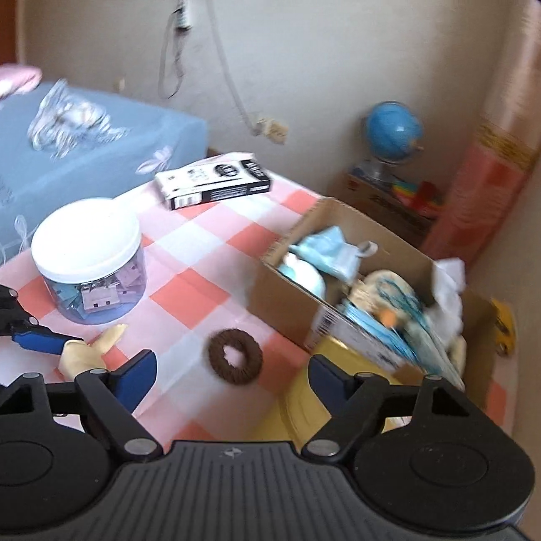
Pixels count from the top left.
Query: Of the two objects the brown scrunchie at [235, 338] and the globe at [392, 130], which is shorter lengthwise in real life?
Result: the brown scrunchie
Query: In comparison with the globe at [392, 130], is the brown scrunchie at [235, 338] positioned left or right in the photo?
Result: left
Query: The globe at [392, 130] won't move. To reach it, does the cardboard box at [284, 305] go up or down in the image?
Result: up
Query: Does the globe at [392, 130] appear to the left or to the right of the cardboard box at [284, 305] in the frame?
Result: right
Query: If the cardboard box at [284, 305] stays put, does the globe at [392, 130] need a nudge closer to the camera or farther from the camera to meet it?
Result: closer
Query: Look at the brown scrunchie at [235, 338]. Is the globe at [392, 130] closer to the camera than that, or farther?
Result: farther
Query: Judging by the image, which way, down or up, should the globe at [392, 130] go to reach the brown scrunchie at [235, 338]?
Result: down
